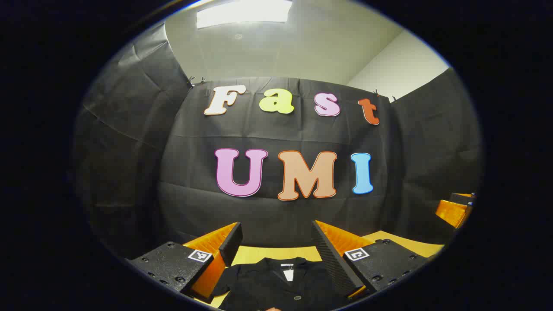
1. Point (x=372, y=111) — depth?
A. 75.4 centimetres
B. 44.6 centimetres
A
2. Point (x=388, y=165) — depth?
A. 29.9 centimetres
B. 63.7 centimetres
B
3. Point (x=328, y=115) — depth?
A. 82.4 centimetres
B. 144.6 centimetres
A
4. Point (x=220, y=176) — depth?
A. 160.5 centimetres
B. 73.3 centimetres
B
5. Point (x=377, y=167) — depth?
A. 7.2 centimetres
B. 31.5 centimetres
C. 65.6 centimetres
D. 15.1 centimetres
C
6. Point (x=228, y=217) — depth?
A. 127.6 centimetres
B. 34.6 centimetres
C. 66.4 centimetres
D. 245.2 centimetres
C
